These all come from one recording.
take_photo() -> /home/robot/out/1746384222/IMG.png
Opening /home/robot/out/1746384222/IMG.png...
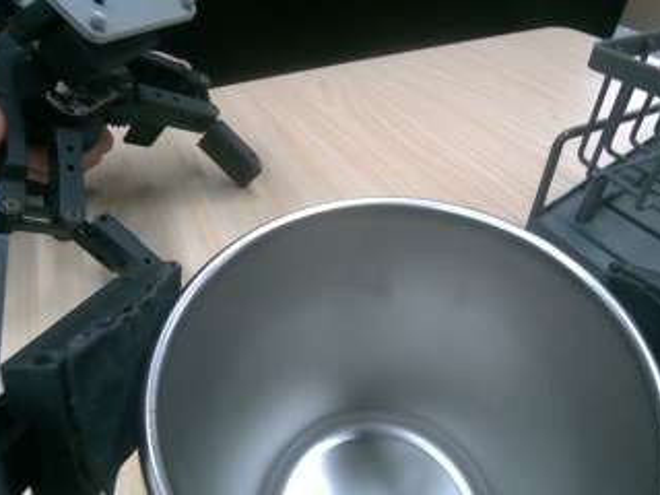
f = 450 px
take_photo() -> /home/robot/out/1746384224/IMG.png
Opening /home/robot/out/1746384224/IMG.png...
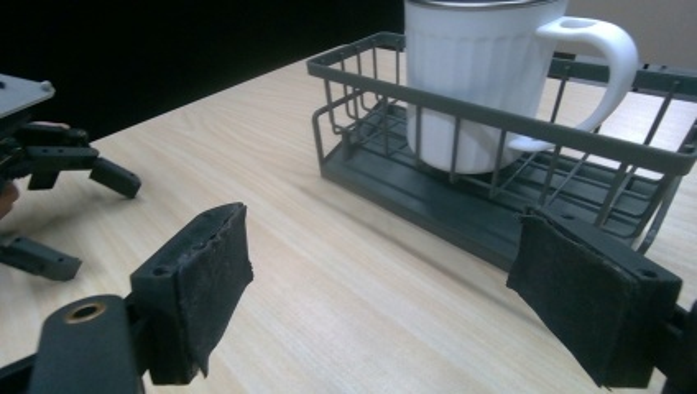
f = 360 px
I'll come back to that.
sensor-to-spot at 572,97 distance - 16.2 inches
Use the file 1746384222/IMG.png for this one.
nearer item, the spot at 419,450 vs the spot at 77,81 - The spot at 419,450
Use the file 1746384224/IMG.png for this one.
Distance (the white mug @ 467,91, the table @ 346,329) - 5.9 inches
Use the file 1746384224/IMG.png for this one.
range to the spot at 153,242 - 11.0 inches
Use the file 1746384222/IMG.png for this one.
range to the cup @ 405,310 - 3.8 inches
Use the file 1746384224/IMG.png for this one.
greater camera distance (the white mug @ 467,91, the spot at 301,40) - The spot at 301,40
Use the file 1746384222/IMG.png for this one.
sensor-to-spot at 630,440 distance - 2.6 inches
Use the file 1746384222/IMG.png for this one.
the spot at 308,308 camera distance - 3.7 inches
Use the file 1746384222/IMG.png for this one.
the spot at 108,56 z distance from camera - 7.9 inches
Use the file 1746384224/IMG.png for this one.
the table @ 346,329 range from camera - 8.1 inches
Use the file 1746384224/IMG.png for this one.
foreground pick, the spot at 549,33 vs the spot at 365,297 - The spot at 549,33
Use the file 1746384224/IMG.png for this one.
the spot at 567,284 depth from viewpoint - 3.0 inches
